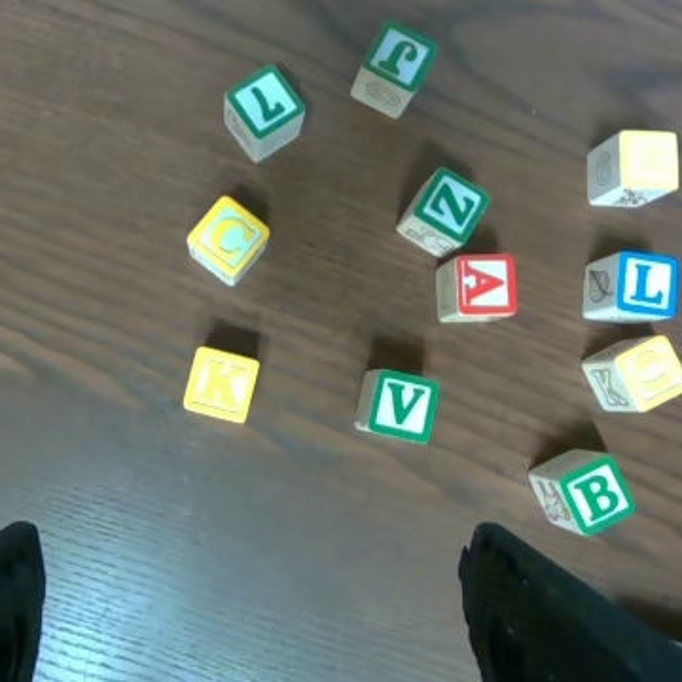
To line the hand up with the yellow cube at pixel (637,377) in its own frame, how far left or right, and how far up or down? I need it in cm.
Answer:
18.9 cm to the right, 7.4 cm down
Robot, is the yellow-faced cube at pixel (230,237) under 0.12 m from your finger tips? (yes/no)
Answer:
no
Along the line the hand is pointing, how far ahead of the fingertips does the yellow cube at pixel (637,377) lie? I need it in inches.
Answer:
7.4 in
